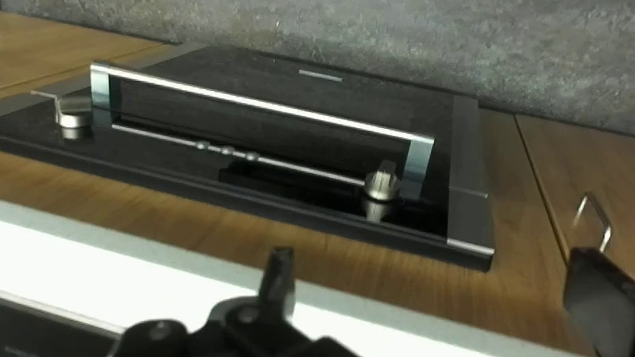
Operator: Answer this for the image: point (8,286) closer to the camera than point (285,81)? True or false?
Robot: True.
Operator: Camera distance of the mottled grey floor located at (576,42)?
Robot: Close to 102.5 centimeters.
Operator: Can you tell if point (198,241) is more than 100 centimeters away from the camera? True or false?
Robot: False.
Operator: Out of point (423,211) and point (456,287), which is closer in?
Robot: Point (456,287), I think.
